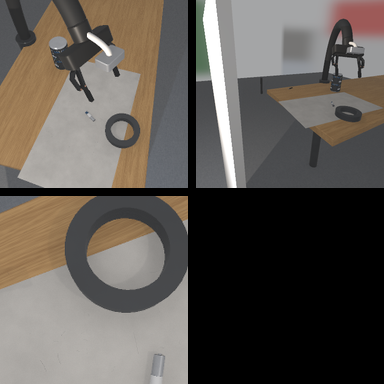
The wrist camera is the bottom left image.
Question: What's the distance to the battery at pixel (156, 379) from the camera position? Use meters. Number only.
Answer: 0.244

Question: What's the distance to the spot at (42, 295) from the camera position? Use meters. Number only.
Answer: 0.271

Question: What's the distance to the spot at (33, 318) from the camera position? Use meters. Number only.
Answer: 0.268

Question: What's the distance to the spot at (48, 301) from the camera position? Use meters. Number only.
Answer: 0.270

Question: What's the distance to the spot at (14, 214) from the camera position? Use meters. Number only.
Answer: 0.286

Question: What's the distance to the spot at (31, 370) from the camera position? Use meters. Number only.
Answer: 0.260

